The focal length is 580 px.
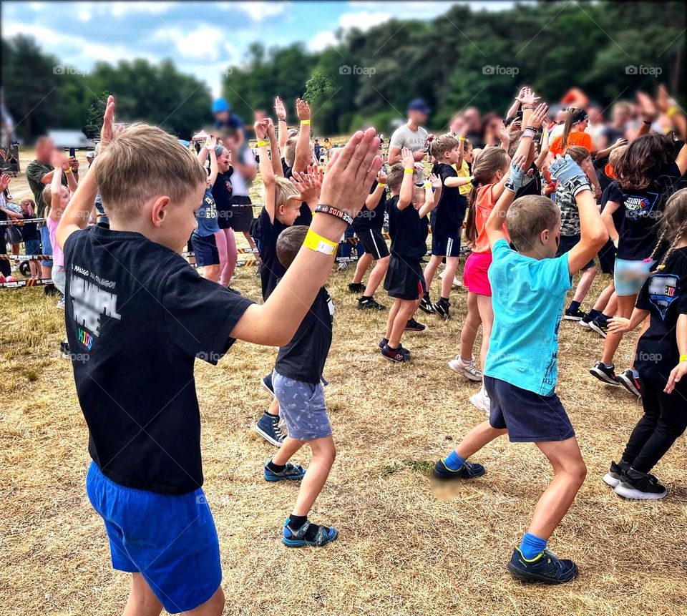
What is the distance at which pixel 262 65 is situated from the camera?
1.42 meters

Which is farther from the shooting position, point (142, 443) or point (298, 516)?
point (298, 516)

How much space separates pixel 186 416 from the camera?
1688mm

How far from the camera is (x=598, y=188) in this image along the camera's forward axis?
7562 millimetres

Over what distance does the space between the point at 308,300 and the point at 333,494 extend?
2.65 m

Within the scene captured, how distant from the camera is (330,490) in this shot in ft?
12.4

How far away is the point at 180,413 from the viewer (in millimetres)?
1671

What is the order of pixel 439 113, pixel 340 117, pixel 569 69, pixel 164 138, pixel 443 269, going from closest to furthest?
pixel 569 69 → pixel 439 113 → pixel 340 117 → pixel 164 138 → pixel 443 269

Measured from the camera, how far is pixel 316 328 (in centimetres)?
323

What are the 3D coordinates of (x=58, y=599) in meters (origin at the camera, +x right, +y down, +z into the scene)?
(-1.45, 1.48, 2.94)

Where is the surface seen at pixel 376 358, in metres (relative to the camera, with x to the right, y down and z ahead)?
(0.34, 0.53, 5.97)

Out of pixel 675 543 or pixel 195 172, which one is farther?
pixel 675 543

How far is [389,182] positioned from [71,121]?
5049mm

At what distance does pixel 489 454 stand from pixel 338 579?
1637 mm

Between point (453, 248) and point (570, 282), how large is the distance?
179 inches

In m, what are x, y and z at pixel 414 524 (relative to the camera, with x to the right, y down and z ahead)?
(0.42, 1.29, 3.44)

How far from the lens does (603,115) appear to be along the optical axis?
47.6 inches

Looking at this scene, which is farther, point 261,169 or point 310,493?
point 261,169

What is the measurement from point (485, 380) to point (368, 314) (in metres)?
4.07

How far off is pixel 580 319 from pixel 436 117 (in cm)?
648

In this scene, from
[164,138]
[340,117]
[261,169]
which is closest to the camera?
[340,117]

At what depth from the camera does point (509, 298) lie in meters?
3.00

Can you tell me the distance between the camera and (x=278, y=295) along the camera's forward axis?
1389 mm
